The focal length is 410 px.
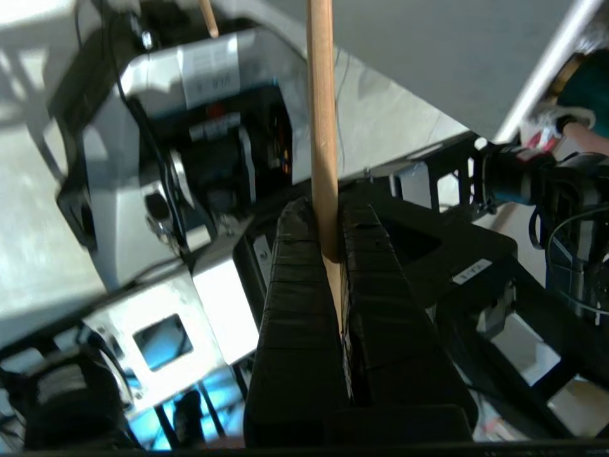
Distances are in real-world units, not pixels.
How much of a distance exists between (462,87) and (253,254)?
327 millimetres

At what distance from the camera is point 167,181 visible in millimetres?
795

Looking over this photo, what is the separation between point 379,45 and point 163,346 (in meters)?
0.383

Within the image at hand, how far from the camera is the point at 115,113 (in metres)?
0.619

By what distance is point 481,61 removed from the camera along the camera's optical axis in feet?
0.678

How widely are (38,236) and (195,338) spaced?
2.343 feet

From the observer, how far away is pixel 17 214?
0.900 m

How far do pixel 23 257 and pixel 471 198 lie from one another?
101.1 cm

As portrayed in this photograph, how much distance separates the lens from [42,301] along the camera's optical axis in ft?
3.534

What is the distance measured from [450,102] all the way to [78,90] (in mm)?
637

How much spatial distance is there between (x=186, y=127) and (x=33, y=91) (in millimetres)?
323

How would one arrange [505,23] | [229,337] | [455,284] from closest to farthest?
1. [505,23]
2. [455,284]
3. [229,337]

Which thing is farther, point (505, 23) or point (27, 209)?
point (27, 209)

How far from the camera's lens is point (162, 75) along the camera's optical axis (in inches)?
24.72

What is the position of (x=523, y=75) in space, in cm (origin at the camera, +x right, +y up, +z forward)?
(10.0, 7.0, 19.1)

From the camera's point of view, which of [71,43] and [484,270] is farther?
[71,43]

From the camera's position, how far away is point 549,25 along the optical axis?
0.588 ft

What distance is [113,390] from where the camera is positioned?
39.7cm

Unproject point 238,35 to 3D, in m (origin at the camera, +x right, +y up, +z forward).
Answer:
(-0.108, 0.312, 0.662)

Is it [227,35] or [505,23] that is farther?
[227,35]

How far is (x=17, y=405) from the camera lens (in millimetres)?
383

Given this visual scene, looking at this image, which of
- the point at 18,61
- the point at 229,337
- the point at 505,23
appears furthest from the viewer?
the point at 18,61

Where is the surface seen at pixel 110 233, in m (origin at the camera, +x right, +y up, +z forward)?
(-0.366, -0.010, 0.757)
